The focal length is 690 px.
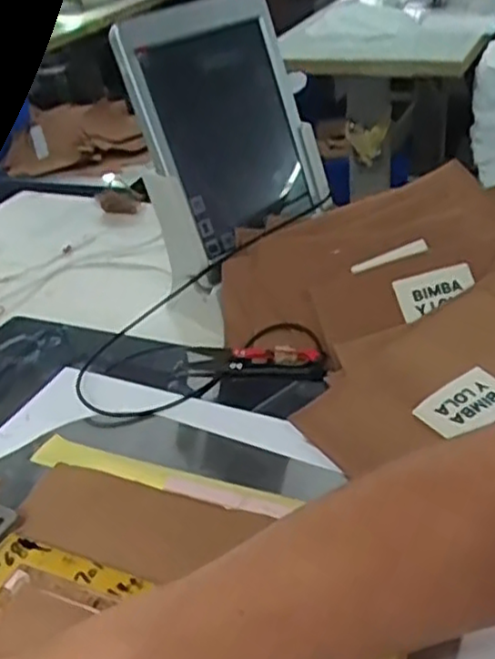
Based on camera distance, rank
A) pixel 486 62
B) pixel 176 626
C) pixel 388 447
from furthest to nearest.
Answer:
pixel 486 62, pixel 388 447, pixel 176 626

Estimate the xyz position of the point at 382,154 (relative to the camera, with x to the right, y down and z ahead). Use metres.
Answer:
(0.390, -0.502, 2.033)

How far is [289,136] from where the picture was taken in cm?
63.2

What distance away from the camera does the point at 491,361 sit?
450mm

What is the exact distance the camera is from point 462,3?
2161 mm

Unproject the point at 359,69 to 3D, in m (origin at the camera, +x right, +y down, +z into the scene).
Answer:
(0.270, -0.620, 1.706)

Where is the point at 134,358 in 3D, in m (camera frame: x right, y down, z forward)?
(-0.090, 0.023, 0.552)

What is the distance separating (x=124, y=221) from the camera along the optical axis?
2.713 feet

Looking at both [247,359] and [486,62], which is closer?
[247,359]

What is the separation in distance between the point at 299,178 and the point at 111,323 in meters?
0.215

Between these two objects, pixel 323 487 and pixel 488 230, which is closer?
pixel 323 487

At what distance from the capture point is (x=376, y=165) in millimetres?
2056

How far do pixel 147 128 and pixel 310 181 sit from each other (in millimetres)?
161

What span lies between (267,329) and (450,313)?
0.137 metres

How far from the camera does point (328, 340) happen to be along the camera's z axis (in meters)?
0.514

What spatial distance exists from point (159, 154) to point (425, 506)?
37.9cm

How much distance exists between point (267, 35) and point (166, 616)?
0.502 metres

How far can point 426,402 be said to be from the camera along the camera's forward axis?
43.5 cm

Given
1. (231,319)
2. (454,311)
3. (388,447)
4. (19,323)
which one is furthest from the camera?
(19,323)

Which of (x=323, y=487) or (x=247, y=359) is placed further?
(x=247, y=359)

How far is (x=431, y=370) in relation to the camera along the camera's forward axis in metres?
0.448

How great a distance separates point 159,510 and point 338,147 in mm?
2349

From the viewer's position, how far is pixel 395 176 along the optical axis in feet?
7.249
